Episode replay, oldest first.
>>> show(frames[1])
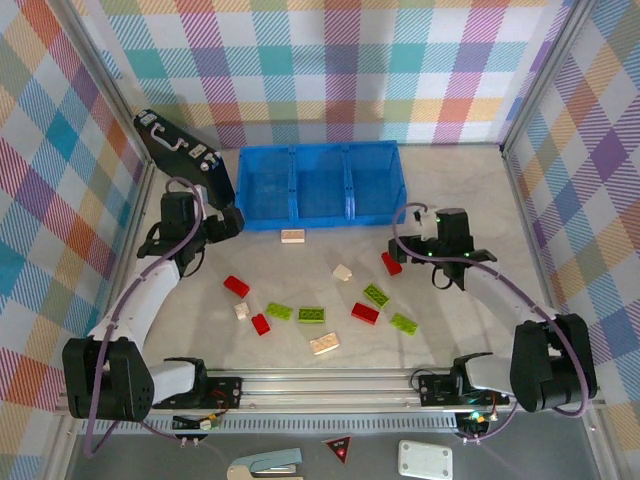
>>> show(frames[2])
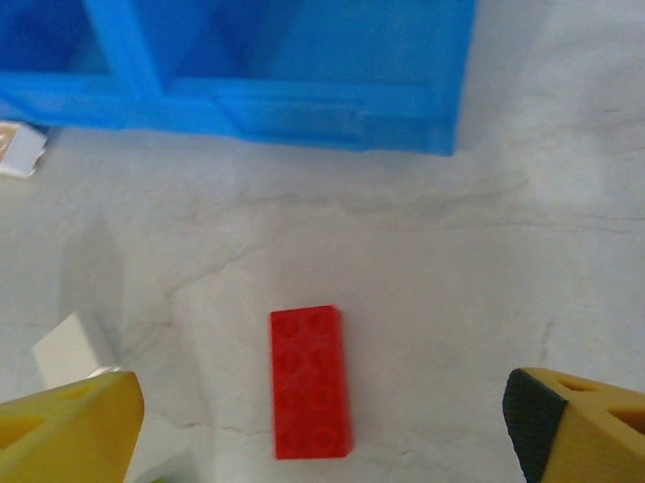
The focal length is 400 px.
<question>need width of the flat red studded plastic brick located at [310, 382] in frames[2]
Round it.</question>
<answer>Best guess: 3 centimeters.</answer>
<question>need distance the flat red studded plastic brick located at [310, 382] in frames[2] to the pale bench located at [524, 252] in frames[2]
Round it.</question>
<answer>Best guess: 12 centimeters.</answer>
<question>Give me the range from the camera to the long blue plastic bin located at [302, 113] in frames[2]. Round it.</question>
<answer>18 centimeters, roughly.</answer>
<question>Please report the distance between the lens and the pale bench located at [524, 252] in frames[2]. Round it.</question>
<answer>It's 19 centimeters away.</answer>
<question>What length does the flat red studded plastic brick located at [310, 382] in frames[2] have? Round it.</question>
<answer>Approximately 6 centimeters.</answer>
